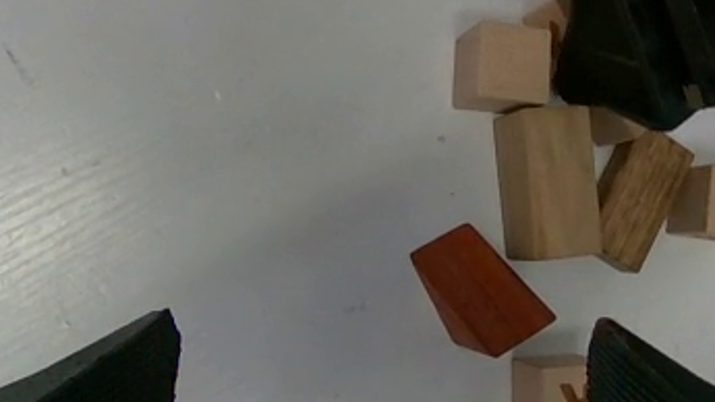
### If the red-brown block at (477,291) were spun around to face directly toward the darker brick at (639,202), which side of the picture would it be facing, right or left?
Right.

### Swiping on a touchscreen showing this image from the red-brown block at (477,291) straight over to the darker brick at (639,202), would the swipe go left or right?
Right.

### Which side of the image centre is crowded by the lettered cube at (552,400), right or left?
Right.

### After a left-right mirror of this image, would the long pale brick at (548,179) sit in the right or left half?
Left.

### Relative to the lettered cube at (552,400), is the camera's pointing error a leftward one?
Yes.

